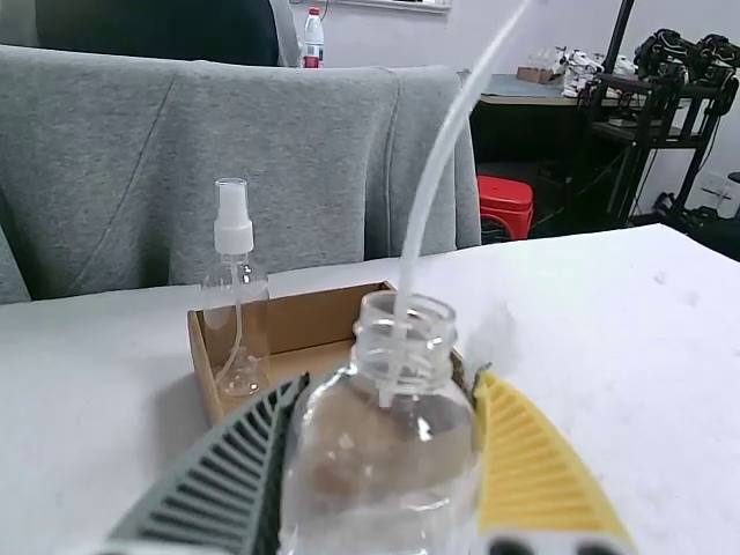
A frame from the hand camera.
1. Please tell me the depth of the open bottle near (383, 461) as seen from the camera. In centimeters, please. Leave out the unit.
9.7
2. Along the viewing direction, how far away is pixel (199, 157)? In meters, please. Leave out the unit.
0.454
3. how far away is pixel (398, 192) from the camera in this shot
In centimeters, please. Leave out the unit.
55.8
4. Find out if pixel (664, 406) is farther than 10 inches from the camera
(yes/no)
yes
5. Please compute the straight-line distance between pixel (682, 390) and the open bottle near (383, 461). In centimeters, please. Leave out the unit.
40.4
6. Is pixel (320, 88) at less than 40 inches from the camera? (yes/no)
yes
